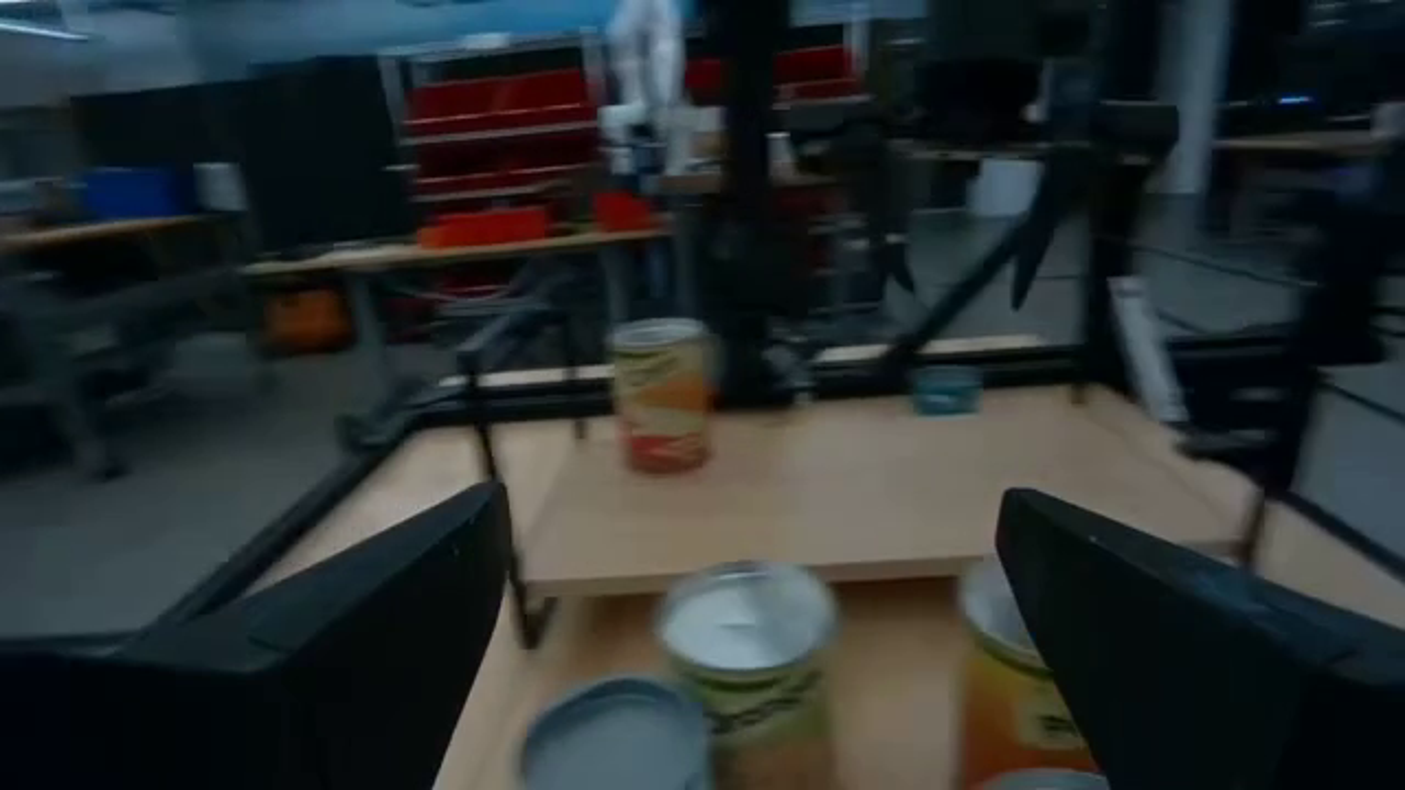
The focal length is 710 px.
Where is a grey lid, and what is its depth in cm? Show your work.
Pixel: (617, 738)
Endpoints: (527, 732), (705, 732)
Size in the image = 705 - 527 = 178 px
True size ~ 6.1 cm
Distance from the camera = focal length * true size / size in the image = 710 * 6.1 / 178 = 24.3 cm
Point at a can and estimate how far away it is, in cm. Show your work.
Pixel: (743, 626)
Endpoints: (681, 675), (824, 675)
Size in the image = 824 - 681 = 143 px
True size ~ 5.1 cm
Distance from the camera = focal length * true size / size in the image = 710 * 5.1 / 143 = 25.3 cm
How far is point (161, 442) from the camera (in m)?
3.367
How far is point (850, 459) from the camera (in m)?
0.510
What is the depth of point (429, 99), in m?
3.479
